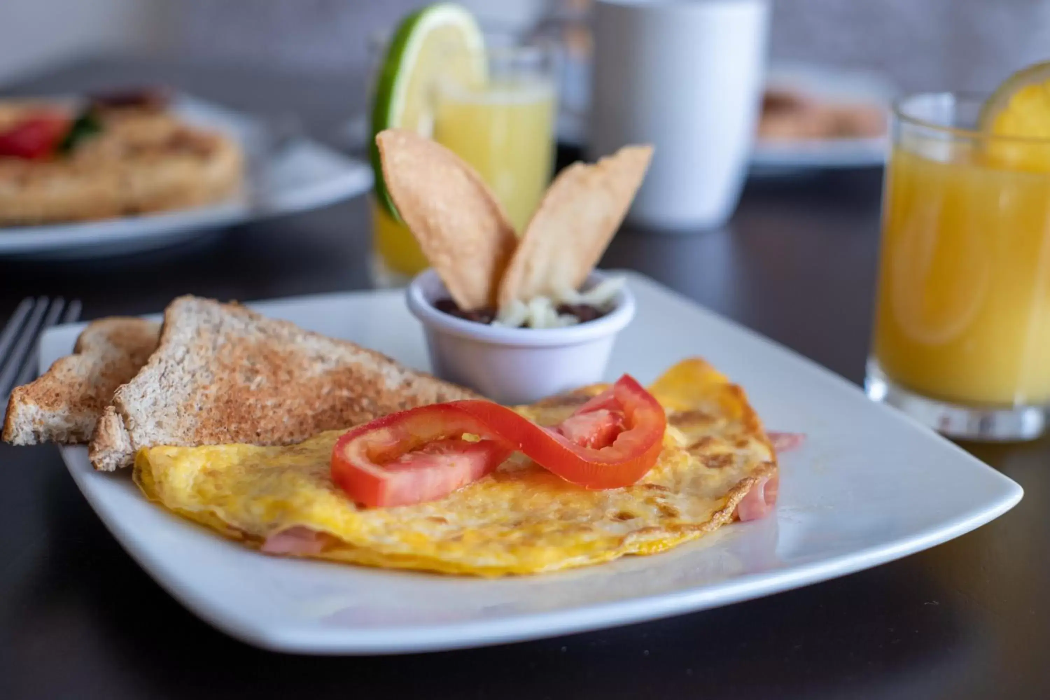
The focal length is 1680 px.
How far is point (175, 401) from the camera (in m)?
0.510
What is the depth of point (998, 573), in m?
0.494
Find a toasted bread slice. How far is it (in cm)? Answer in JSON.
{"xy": [251, 384], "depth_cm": 52.7}
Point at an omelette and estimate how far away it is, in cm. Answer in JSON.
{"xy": [486, 506], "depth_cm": 47.6}
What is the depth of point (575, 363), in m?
0.585
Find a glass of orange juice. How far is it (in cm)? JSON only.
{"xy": [484, 142], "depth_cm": 75.7}
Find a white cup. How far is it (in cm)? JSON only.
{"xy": [516, 348], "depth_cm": 57.4}
